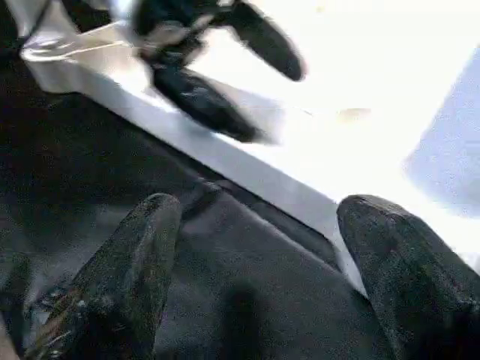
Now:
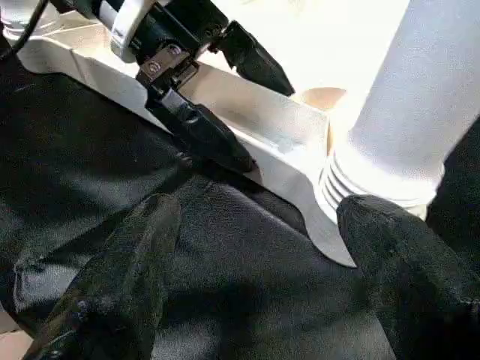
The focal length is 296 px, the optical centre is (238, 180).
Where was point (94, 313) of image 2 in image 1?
on the gripper
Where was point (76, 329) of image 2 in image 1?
on the gripper
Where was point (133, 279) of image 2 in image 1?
on the gripper
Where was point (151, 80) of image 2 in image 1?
moved
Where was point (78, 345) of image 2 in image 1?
on the gripper
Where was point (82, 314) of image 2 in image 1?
on the gripper
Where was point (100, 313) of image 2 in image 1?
on the gripper
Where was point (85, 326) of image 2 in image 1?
on the gripper
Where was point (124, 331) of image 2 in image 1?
on the gripper
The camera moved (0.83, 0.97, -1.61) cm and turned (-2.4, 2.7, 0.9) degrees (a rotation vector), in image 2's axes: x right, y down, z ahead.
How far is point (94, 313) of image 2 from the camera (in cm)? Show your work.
In image 1: it moves with the camera, so can't triangulate
Estimated depth ~ 5.7 cm
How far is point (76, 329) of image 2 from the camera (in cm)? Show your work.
In image 1: it moves with the camera, so can't triangulate
Estimated depth ~ 5.5 cm
